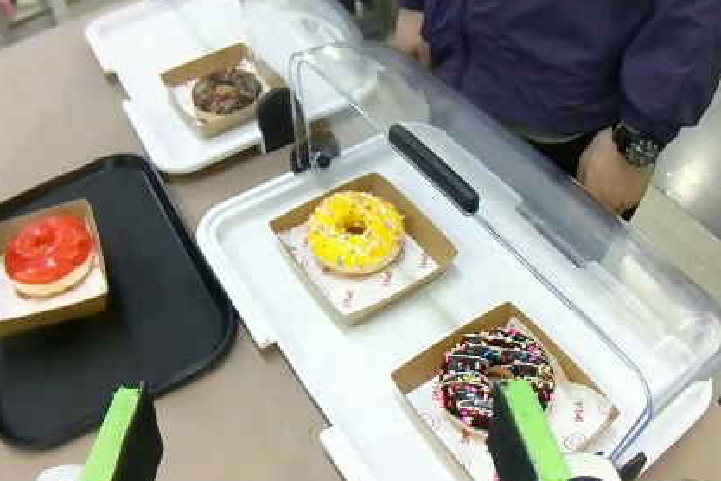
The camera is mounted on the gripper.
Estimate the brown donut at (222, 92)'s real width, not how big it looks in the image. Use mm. ~87 mm
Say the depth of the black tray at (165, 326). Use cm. ~56.8 cm
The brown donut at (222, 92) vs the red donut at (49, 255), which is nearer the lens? the red donut
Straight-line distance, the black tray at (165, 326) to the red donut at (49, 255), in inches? ~5.2 in
